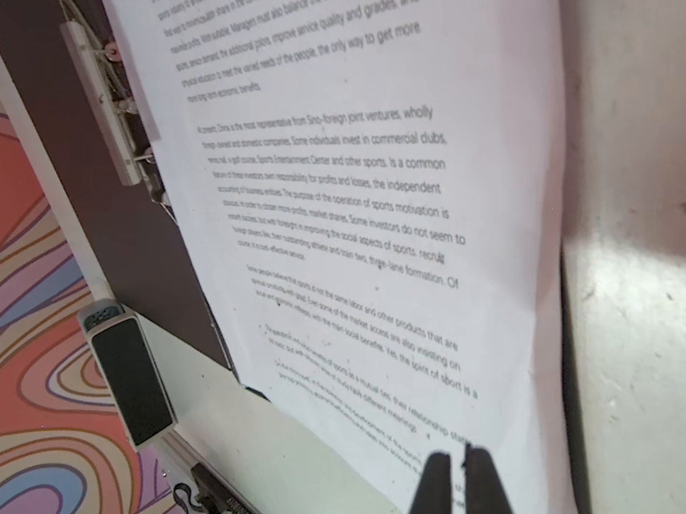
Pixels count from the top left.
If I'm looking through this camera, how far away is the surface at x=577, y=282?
11 centimeters

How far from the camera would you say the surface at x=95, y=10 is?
26 centimeters

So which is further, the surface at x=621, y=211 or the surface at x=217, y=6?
the surface at x=217, y=6

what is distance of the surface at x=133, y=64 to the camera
25 centimeters

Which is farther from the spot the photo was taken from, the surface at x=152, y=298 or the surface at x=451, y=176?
the surface at x=152, y=298

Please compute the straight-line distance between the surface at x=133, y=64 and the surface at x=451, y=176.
19 centimeters

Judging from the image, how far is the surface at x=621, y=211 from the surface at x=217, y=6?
15 centimeters

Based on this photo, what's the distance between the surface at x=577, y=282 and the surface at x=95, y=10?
27 centimeters

